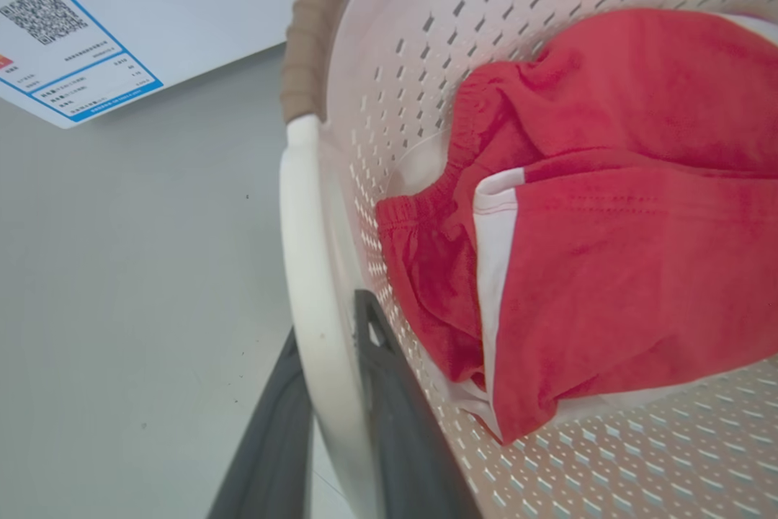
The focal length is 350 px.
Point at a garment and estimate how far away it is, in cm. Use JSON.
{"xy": [628, 240], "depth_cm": 14.3}
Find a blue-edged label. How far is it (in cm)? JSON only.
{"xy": [36, 42], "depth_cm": 16.5}
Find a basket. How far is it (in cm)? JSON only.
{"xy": [699, 455], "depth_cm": 14.9}
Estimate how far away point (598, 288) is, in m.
0.147
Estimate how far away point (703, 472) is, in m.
0.141
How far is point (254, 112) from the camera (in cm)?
24.4
